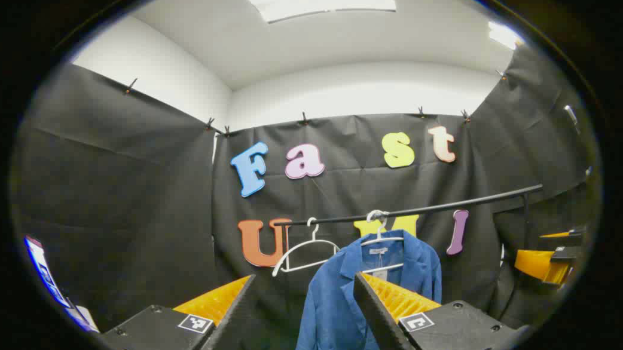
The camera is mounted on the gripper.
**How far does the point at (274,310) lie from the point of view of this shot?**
75.2cm.

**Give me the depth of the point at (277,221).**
92.7cm.

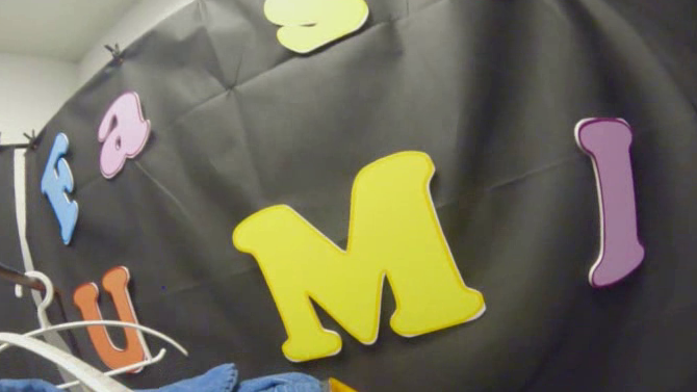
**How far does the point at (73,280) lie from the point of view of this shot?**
66.3cm.

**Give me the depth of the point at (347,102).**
55.2cm.

